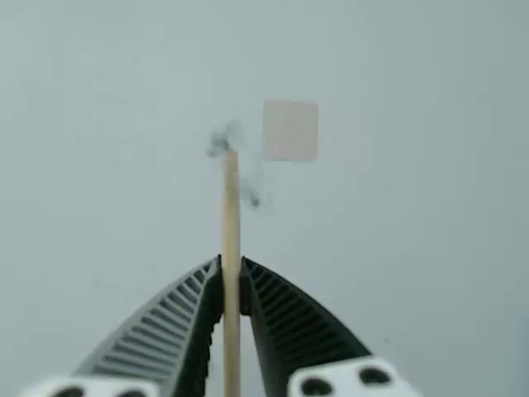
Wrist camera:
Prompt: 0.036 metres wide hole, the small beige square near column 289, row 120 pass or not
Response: Nope.

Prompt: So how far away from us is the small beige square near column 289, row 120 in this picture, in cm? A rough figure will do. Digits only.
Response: 35

